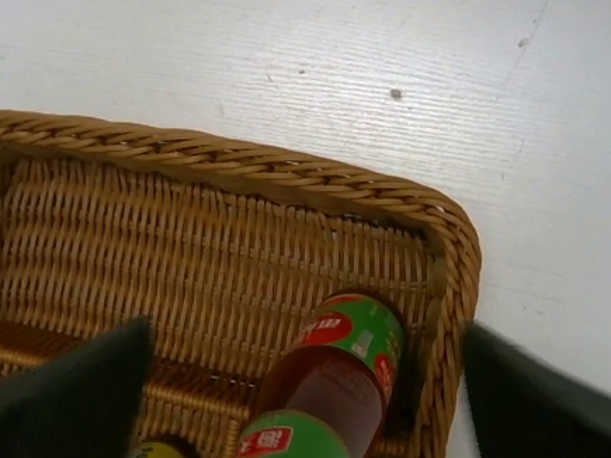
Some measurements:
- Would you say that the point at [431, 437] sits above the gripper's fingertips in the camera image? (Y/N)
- N
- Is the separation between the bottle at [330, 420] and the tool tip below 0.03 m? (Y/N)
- N
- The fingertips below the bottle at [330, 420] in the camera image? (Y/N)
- N
